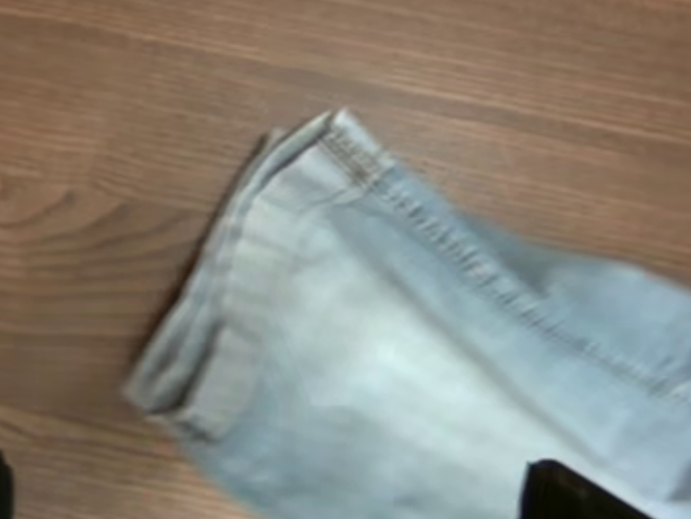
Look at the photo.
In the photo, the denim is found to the right of the gripper.
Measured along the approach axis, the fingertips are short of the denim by 0.230 meters.
